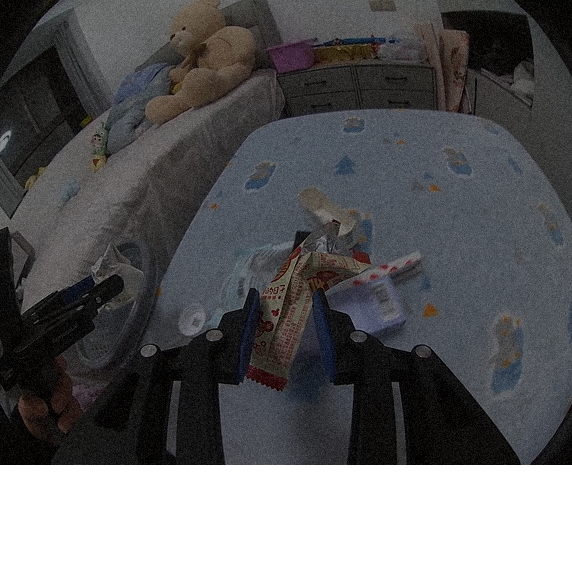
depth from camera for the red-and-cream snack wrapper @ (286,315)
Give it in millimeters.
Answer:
115mm.
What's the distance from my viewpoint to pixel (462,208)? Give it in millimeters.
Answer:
213mm.
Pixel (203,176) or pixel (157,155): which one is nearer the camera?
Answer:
Pixel (157,155).
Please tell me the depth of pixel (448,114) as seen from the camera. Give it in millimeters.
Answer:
352mm.
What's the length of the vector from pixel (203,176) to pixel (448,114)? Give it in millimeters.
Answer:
765mm.
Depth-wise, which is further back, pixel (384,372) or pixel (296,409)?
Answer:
Pixel (296,409).
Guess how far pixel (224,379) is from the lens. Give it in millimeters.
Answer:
62mm.
